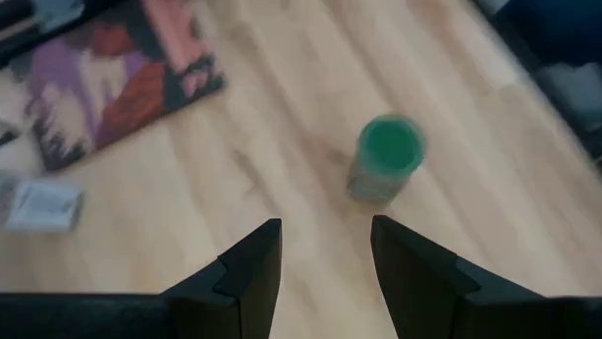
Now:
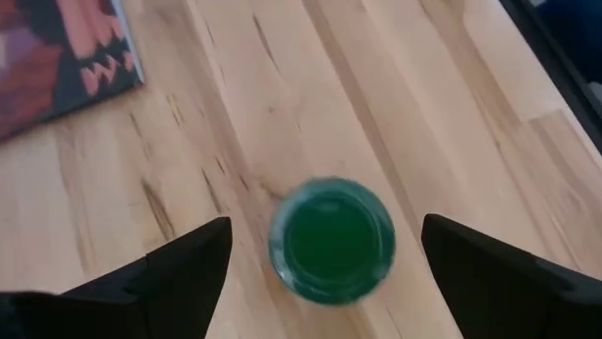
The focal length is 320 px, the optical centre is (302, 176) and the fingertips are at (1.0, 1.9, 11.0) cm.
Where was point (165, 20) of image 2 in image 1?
[234, 38]
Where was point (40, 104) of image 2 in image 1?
[154, 105]
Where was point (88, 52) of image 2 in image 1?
[184, 66]
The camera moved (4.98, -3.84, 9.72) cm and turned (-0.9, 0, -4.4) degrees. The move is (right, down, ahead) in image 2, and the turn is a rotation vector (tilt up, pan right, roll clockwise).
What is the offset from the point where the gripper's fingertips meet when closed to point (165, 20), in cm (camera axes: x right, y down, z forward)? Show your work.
Same point in image 1: (234, 38)
Lens distortion: small
Without the rotation = (234, 38) rotated by (0.9, 0, 4.4) degrees = (245, 27)
Parallax in x = 245 - 165 = 80 px
Pixels from centre = 245 - 302 = -57 px
Depth = (focal length × move right - pixels from centre × move ahead) / parallax = (320 × 4.98 - (-57) × 9.72) / 80 = (1593.6 - (-554.04)) / 80 = 2147.64 / 80 = 26.8 cm
Right of the camera ≈ -11.6 cm
Down from the camera ≈ -13.2 cm
From the fingertips = (right, down, depth) - fingertips = (-11.6, -13.2, 26.8) - (1.0, 1.9, 11.0) = (-12.6, -15.1, 15.8) cm
If I closed now, would that point be between the fingertips? no
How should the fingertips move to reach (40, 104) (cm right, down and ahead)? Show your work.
Same point in image 1: (154, 105)
Lens distortion: small
Without the rotation = (154, 105) rotated by (0.9, 0, 4.4) degrees = (160, 89)
Parallax in x = 160 - 40 = 120 px
Pixels from centre = 160 - 302 = -142 px
Depth = (focal length × move right - pixels from centre × move ahead) / parallax = (320 × 4.98 - (-142) × 9.72) / 120 = (1593.6 - (-1380.24)) / 120 = 2973.84 / 120 = 24.8 cm
Right of the camera ≈ -20.6 cm
Down from the camera ≈ -5.6 cm
From the fingertips = (right, down, depth) - fingertips = (-20.6, -5.6, 24.8) - (1.0, 1.9, 11.0) = (-21.6, -7.5, 13.8) cm
If I closed now, would that point be between the fingertips? no
